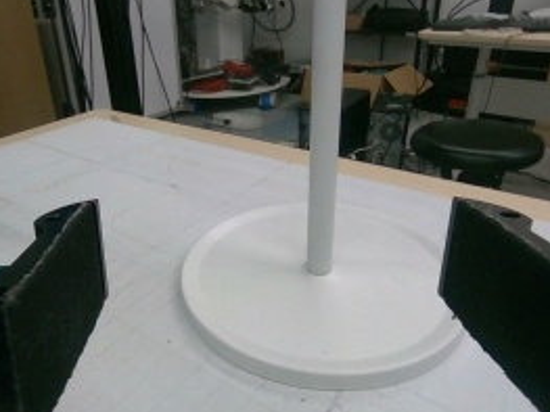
Of the two, the spot at pixel [178, 229] and the spot at pixel [74, 321], which is closest to the camera? Tell me briefly.

Looks like the spot at pixel [74, 321].

What's the distance to the spot at pixel [182, 95] from the camera position? A rough figure will do. Tell me briefly.

About 3.09 m.

What distance separates the spot at pixel [86, 410] from the camera? A rough figure will do. Tell me briefly.

Maybe 0.24 m.

Do you think the spot at pixel [473, 126] or the spot at pixel [325, 258] is closer to the camera? Tell me briefly.

Closer: the spot at pixel [325, 258]

Distance of the spot at pixel [182, 95] relative to the spot at pixel [546, 369]? A rough figure will do. Tell me briefly.

Approximately 3.19 m.

Need depth of the spot at pixel [546, 369] from the camera. A rough figure will do. Tell me briefly.

Approximately 0.08 m.

